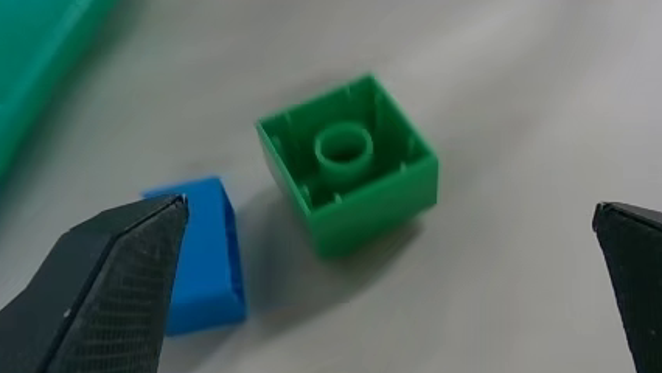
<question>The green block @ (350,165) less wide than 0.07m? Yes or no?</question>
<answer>yes</answer>
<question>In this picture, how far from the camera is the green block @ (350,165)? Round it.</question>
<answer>15cm</answer>
